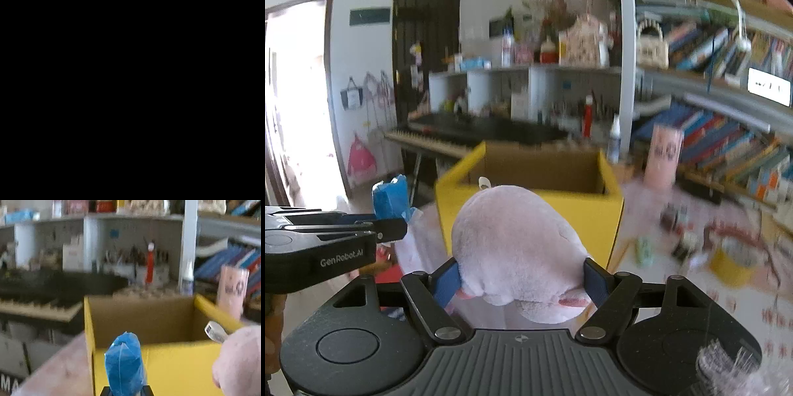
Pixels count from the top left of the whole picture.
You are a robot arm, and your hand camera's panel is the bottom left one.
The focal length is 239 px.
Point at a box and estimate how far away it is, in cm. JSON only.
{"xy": [175, 369], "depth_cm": 28.9}
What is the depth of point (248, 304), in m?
0.67
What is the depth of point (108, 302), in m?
0.45
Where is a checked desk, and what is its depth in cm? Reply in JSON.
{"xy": [64, 369], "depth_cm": 42.2}
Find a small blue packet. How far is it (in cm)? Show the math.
Position in the image: (125, 369)
Edge pixels: (108, 381), (145, 374)
Span in the image = √((145 - 108)² + (381 - 374)²) = 38 px
Physical span ≈ 2.3 cm
Distance = focal length × physical span / span in the image = 239 × 2.3 / 38 = 14.5 cm
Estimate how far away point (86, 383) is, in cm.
38.9
